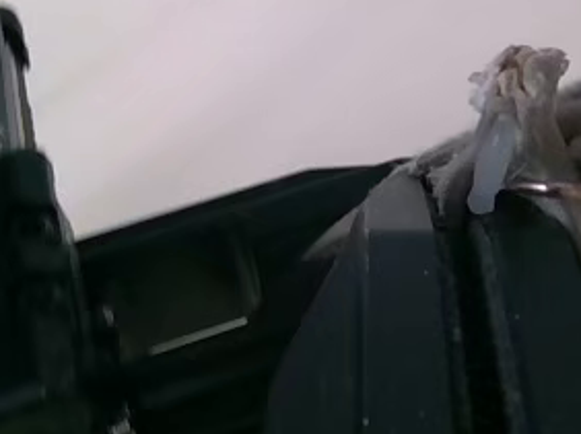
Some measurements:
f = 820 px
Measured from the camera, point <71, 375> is 9.3 cm away.
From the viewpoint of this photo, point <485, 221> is 7.7 cm away.
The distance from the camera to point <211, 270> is 11.8 cm.
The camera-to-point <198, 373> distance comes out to 11.0 cm.
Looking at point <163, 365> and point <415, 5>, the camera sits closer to point <163, 365>.
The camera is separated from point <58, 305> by 9.7 cm.
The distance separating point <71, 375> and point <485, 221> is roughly 4.8 cm.
